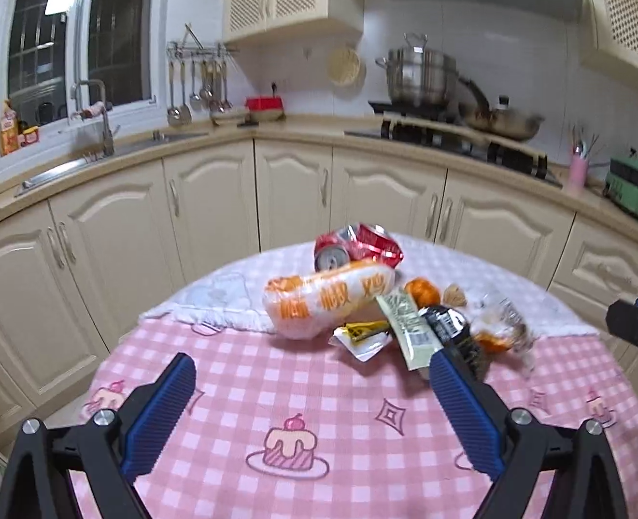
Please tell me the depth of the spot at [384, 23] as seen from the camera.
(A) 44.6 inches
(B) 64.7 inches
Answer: (A) 44.6 inches
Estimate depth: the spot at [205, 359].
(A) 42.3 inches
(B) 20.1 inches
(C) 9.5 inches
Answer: (C) 9.5 inches
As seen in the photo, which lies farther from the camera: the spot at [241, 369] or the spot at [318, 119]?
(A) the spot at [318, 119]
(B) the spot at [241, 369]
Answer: (A) the spot at [318, 119]
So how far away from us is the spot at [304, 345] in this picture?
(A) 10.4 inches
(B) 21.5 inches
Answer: (A) 10.4 inches
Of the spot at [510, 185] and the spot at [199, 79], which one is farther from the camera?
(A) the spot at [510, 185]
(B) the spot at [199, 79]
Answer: (B) the spot at [199, 79]
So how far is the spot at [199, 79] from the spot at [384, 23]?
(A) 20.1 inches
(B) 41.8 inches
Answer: (B) 41.8 inches
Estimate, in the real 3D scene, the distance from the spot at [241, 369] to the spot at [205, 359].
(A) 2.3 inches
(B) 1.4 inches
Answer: (B) 1.4 inches
